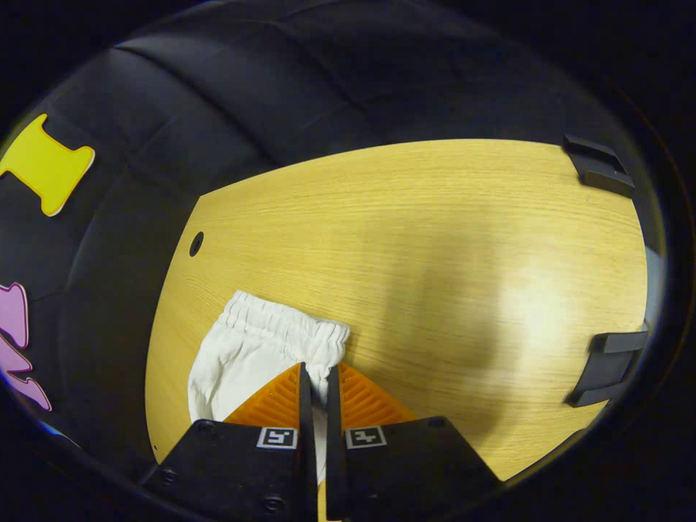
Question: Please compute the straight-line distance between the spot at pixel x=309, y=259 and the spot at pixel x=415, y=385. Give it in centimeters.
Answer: 15.5

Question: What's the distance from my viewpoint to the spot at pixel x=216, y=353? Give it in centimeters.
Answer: 17.4

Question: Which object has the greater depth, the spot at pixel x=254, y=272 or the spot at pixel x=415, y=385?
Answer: spot at pixel x=254, y=272

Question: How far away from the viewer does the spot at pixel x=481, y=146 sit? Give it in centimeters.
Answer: 17.8

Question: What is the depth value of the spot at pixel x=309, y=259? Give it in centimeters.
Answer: 22.0

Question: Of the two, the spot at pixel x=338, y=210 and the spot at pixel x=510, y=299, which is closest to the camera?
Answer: spot at pixel x=510, y=299

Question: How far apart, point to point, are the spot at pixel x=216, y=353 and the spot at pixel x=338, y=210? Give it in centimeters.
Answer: 19.9

